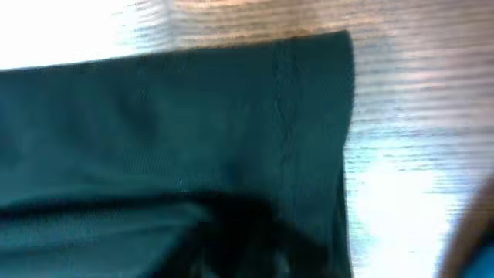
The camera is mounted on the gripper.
**Question:** Figure out whether the dark cloth seen at x=136, y=131 lies left or right of the hand.
[a] right [b] left
**Answer:** b

**Question:** Along the gripper's axis, how far is the dark cloth seen at x=136, y=131 ahead of the jaws?
[a] 3.2 inches [b] 1.9 inches [c] 1.2 inches [d] 0.7 inches
**Answer:** d

**Question:** Up or down from the gripper's aim in the wrist cam: how far to the dark cloth seen at x=136, y=131?
[a] up 1.3 inches [b] down 1.3 inches
**Answer:** a

